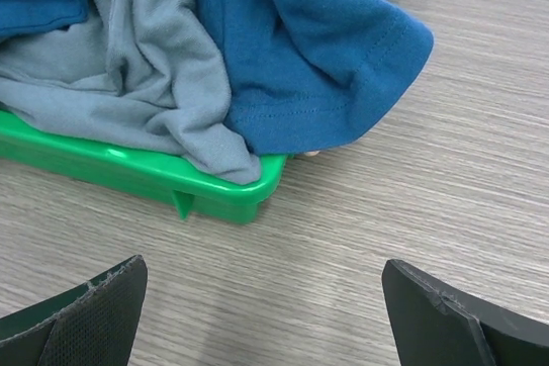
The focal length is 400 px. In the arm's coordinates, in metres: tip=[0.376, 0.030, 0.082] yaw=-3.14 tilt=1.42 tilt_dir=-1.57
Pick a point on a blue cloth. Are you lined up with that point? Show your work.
Blue cloth: at (323, 56)
Spot straight below the gripper: (269, 322)
Gap right in the image ≈ 0.023 m
Gap up in the image ≈ 0.088 m
Image right, in the arm's axes = (cos(yaw), sin(yaw)) = (cos(-3.14), sin(-3.14)) = (-1.000, -0.002)
Image up, in the arm's axes = (-sin(yaw), cos(yaw)) = (0.002, -1.000)
Move = gap right × image right + gap up × image up = 0.023 × (-1.000, -0.002) + 0.088 × (0.002, -1.000) = (-0.023, -0.088) m
Goal = tip + move = (0.376, 0.030) + (-0.023, -0.088) = (0.353, -0.058) m
Length of the move = √((-0.023)² + (-0.088)²) = 0.091 m
Lined up (within 0.02 m)? 0.091 ≥ 0.02, so no
